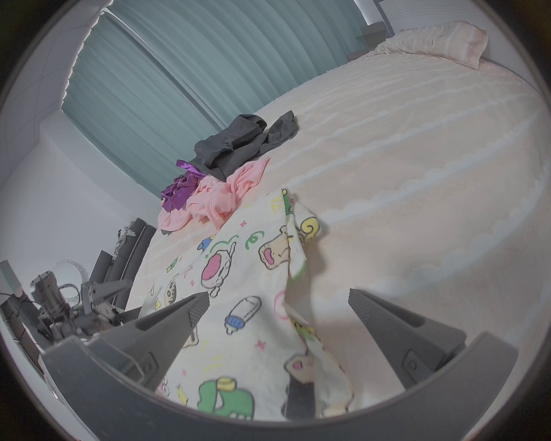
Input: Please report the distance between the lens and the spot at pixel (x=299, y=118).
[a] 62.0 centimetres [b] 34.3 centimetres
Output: [b]
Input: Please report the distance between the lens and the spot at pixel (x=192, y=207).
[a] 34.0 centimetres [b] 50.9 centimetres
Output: [a]
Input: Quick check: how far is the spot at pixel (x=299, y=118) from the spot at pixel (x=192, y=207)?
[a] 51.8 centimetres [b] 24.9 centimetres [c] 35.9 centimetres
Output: [c]
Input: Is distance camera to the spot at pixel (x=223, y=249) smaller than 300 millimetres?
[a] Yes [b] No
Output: [a]
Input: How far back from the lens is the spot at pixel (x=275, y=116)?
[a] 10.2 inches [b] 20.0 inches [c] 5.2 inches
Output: [b]
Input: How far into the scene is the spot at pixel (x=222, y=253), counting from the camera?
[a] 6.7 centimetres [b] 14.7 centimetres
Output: [b]
